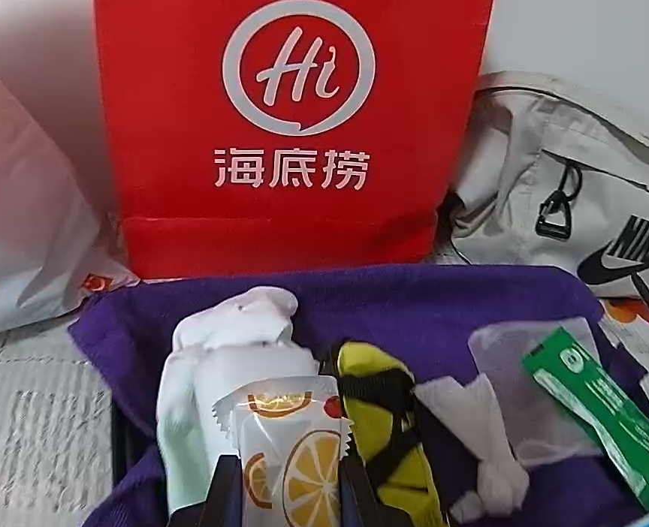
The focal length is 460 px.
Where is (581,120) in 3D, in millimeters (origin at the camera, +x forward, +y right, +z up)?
(310, 199, 120)

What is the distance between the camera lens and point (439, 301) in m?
0.32

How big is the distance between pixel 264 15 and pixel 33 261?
0.636 ft

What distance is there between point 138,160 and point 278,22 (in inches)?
4.64

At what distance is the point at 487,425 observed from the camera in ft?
0.78

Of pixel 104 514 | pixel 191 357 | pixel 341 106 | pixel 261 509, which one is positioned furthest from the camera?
pixel 341 106

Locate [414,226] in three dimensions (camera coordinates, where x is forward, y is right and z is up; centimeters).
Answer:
(33.2, 6.5, 2.8)

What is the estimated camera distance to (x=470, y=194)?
1.150 ft

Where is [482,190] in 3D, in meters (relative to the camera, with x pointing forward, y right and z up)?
(0.350, 0.125, 0.061)

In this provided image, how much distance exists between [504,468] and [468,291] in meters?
0.14

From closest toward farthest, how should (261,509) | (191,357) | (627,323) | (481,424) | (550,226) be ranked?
(261,509) < (191,357) < (481,424) < (550,226) < (627,323)

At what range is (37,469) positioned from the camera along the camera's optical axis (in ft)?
0.62

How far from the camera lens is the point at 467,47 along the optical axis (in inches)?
10.00

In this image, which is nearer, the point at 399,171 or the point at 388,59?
the point at 388,59

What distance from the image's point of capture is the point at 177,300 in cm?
26.2

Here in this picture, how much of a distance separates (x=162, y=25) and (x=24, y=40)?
0.16m

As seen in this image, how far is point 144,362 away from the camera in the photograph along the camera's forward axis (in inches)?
9.06

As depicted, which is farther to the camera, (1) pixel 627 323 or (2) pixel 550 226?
(1) pixel 627 323

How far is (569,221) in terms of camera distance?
336 millimetres

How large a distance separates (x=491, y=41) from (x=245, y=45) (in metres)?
0.26

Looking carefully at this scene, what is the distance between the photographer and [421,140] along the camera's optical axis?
289 millimetres

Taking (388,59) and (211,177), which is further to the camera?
(211,177)

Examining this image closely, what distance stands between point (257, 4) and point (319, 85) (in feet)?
0.20
